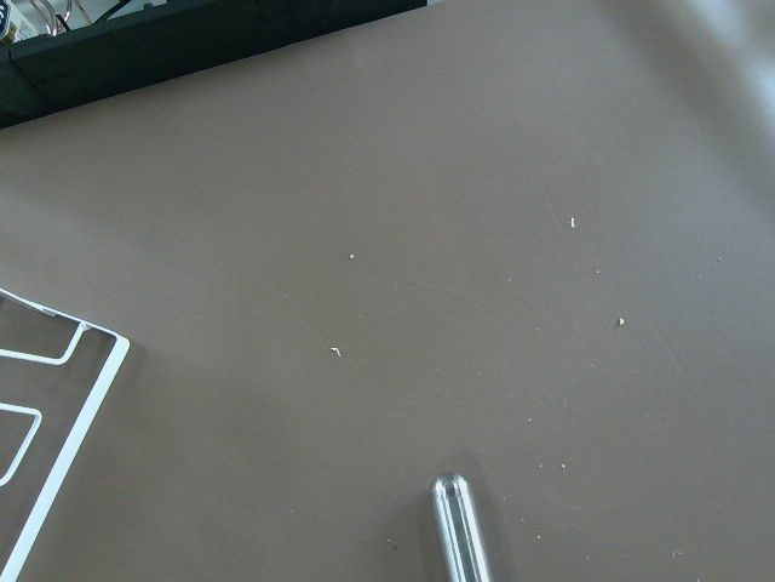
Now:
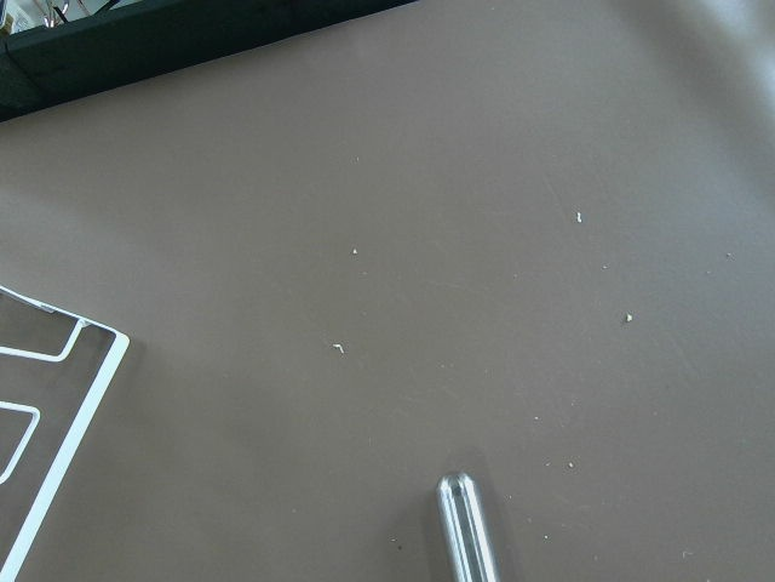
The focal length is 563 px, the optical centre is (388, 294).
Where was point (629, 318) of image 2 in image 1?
[621, 321]
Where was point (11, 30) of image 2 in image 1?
[14, 39]
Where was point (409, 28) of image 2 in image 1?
[406, 36]
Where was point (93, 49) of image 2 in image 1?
[95, 57]
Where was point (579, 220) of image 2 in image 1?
[573, 225]
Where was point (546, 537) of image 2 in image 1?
[539, 537]
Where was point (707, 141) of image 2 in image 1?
[699, 147]
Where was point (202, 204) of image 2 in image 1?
[202, 209]
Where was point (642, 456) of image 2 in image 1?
[633, 458]
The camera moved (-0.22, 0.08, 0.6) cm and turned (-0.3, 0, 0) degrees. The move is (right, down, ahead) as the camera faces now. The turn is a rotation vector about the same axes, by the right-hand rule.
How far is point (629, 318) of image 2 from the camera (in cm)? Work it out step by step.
Match in image 1: (621, 321)
Lens distortion: small
Without the rotation = (621, 321) rotated by (0.3, 0, 0) degrees = (621, 318)
Shift in x = 621 - 629 = -8 px, too small to triangulate
Estimated depth ≈ 34.4 cm
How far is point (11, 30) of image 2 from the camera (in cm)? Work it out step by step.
Match in image 1: (14, 39)
Lens distortion: small
Without the rotation = (14, 39) rotated by (0.3, 0, 0) degrees = (13, 35)
Shift in y = 35 - 30 = 5 px, too small to triangulate
Estimated depth ≈ 38.3 cm
